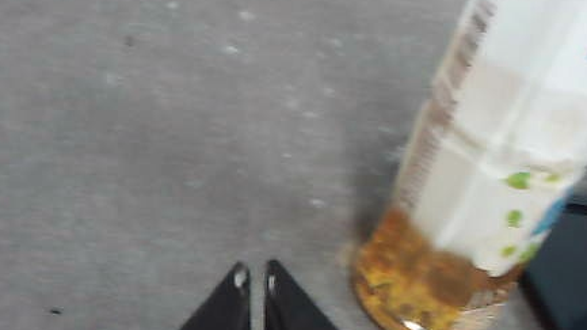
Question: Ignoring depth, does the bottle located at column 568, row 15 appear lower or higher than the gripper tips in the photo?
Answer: The bottle located at column 568, row 15 is higher in the photo.

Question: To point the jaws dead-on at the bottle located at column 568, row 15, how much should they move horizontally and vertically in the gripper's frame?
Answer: Move 9.2 cm to the right and 3.9 cm up.

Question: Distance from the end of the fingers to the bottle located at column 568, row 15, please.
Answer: Something like 12.8 cm.

